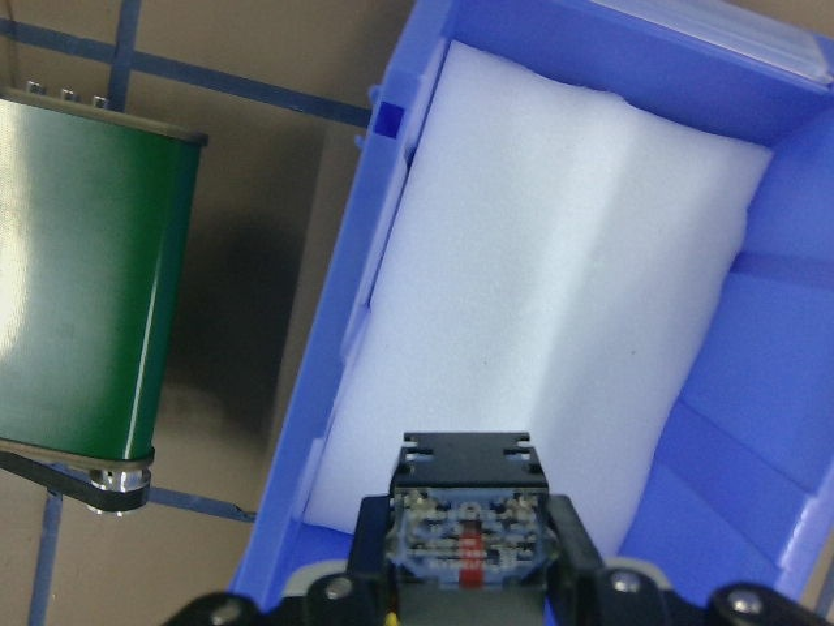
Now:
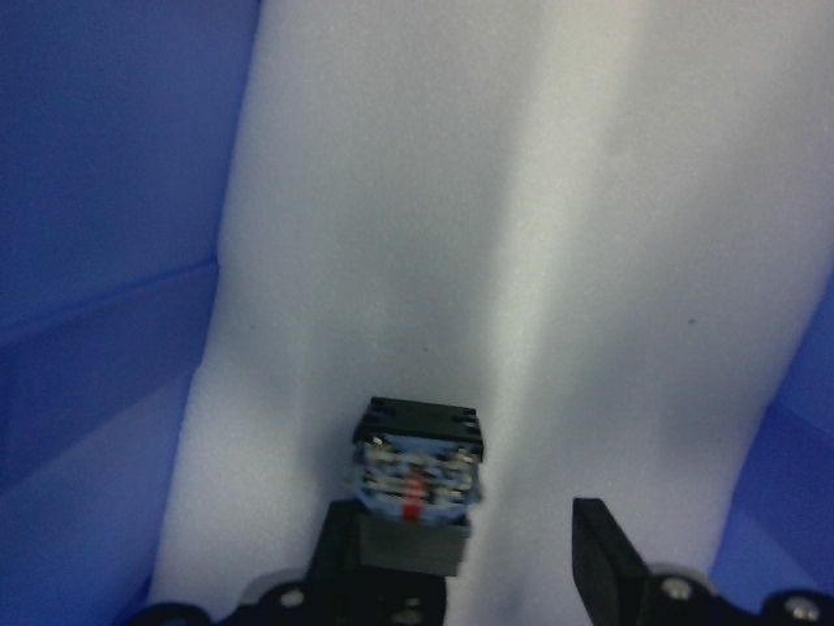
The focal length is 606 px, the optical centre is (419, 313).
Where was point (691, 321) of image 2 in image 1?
[633, 352]
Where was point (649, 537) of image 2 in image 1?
[606, 477]
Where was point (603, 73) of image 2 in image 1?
[590, 218]
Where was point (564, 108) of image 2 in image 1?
[569, 235]
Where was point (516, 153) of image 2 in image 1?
[542, 257]
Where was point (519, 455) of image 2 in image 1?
[534, 426]
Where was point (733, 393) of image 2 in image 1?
[655, 393]
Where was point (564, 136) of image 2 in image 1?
[568, 249]
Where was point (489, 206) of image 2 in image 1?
[526, 284]
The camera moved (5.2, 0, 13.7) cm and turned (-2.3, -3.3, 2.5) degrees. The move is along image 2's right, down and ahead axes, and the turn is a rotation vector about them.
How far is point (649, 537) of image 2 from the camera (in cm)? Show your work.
Same point in image 1: (606, 477)
Lens distortion: small
With the camera's turn undone = (606, 477) rotated by (2.3, 3.3, -2.5) degrees = (649, 445)
Parallax in y = 445 - 537 = -92 px
Pixels from centre = 445 - 313 = 132 px
Depth = (focal length * move down - pixels from centre * move ahead) / parallax = (606 * 0 - 132 * 13.7) / (-92) = (0 - 1808.4) / (-92) = -1808.4 / (-92) = 19.7 cm
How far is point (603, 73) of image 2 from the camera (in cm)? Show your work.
Same point in image 1: (590, 218)
Lens distortion: small
With the camera's turn undone = (590, 218) rotated by (2.3, 3.3, -2.5) degrees = (625, 183)
Parallax in y = 183 - 73 = 110 px
Pixels from centre = 183 - 313 = -130 px
Depth = (focal length * move down - pixels from centre * move ahead) / parallax = (606 * 0 - (-130) * 13.7) / 110 = (0 - (-1781)) / 110 = 1781 / 110 = 16.2 cm
